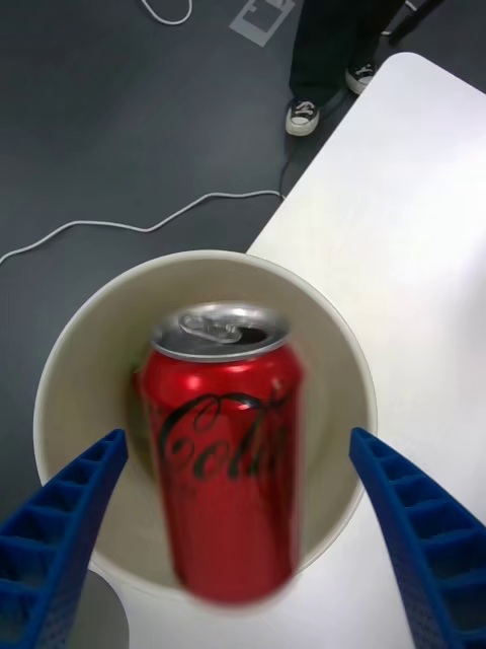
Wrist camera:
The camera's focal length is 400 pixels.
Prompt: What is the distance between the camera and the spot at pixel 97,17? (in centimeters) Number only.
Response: 142.7

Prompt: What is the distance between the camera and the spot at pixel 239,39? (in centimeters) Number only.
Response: 144.5

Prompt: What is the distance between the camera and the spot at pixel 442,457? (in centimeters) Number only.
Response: 47.3

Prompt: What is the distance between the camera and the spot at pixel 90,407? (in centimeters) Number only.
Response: 28.7

